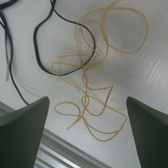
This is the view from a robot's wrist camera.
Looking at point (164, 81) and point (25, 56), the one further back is point (25, 56).
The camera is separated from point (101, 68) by 21.1 centimeters.
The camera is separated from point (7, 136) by 7.6 centimeters.
